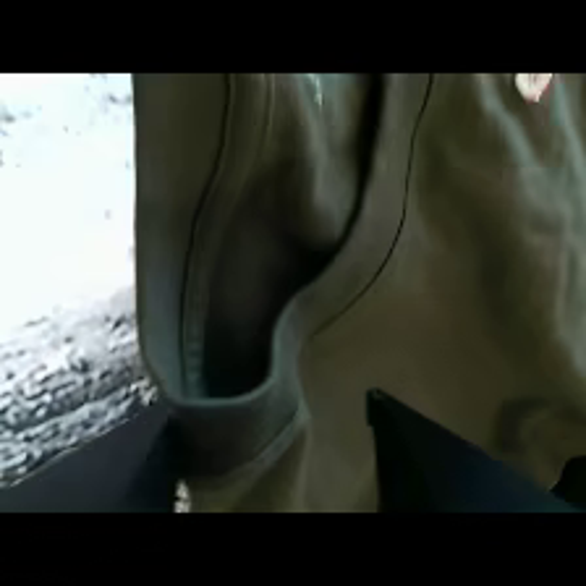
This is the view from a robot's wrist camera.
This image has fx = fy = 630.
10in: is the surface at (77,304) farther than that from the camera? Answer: no
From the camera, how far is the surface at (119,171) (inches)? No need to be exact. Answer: Close to 7in.
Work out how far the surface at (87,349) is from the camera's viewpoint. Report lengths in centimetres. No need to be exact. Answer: That's 18cm.
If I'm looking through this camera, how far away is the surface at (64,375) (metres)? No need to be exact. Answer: Estimated at 0.18m.
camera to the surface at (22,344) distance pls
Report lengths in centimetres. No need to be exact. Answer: 17cm from the camera.
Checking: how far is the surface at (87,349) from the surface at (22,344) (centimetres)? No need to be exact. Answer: ~2cm
